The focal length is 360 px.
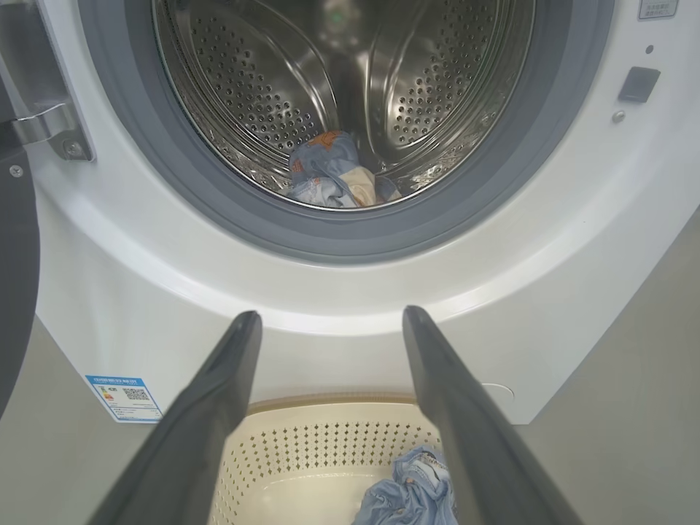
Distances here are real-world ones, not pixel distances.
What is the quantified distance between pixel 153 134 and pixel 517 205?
0.28 m

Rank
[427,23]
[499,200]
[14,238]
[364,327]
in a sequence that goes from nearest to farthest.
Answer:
[14,238] < [499,200] < [364,327] < [427,23]

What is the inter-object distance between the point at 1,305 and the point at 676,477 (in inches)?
29.77

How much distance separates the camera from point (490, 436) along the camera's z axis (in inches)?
2.60

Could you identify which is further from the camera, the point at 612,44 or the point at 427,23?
the point at 427,23

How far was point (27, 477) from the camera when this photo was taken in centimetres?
42.4

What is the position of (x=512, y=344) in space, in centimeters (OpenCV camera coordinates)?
(17.3, 8.8, 39.0)

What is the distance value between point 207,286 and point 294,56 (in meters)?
0.35

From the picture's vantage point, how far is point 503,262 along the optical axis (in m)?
0.33

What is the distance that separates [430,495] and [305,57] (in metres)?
0.55

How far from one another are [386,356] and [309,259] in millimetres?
147

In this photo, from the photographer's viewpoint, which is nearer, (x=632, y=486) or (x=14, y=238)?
(x=14, y=238)

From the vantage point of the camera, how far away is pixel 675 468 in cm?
49.0

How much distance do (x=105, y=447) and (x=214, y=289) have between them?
0.32 meters

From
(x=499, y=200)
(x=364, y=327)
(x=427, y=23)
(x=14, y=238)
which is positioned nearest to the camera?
(x=14, y=238)

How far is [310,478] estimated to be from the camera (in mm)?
460

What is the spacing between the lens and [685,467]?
493mm

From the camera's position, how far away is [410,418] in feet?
1.39

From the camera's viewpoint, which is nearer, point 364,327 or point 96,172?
point 96,172

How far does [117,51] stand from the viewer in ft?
0.68

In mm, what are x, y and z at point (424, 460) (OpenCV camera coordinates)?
(80, 212, 390)

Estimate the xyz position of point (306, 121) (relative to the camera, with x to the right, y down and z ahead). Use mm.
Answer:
(-64, -207, 523)

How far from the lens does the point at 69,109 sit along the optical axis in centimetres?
22.1
